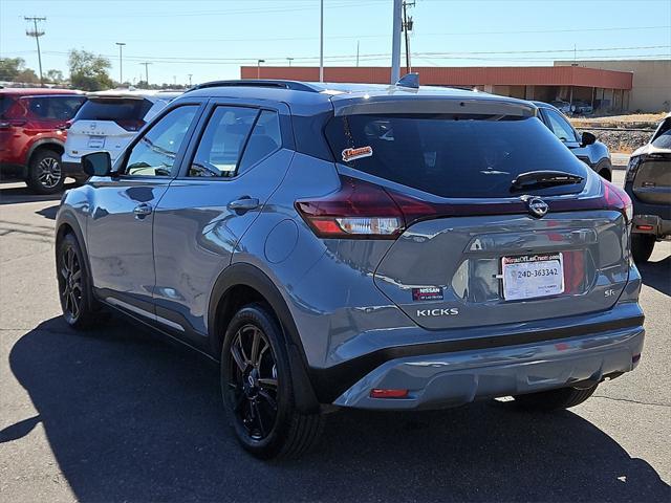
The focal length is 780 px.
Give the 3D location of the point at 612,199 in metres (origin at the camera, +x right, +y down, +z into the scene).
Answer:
(1.34, -0.25, 3.79)

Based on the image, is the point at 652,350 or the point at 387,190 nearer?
the point at 387,190

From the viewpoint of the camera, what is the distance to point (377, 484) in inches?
142

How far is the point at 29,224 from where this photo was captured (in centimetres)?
1112

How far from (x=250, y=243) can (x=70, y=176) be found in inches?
432

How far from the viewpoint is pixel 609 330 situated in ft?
12.1

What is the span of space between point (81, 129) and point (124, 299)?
8.62m

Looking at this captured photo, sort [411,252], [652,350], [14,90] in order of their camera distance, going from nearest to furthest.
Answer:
1. [411,252]
2. [652,350]
3. [14,90]

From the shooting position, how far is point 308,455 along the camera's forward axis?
3887mm

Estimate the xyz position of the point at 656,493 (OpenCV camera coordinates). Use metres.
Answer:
(1.45, 1.09, 3.54)

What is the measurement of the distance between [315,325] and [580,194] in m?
1.40

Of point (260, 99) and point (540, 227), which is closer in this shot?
point (540, 227)

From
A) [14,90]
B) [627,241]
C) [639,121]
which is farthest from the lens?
[639,121]

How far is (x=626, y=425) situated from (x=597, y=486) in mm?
827

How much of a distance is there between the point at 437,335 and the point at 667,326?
3806 mm

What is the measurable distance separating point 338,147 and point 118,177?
2392 mm

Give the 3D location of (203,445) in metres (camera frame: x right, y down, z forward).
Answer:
(-0.67, 1.00, 4.01)

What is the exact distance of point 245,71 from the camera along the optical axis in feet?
236

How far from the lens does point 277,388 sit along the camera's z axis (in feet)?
11.8

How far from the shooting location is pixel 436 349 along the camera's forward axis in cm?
327

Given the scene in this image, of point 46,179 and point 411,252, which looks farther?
point 46,179

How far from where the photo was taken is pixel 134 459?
3842mm

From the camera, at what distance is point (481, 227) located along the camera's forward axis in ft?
10.9
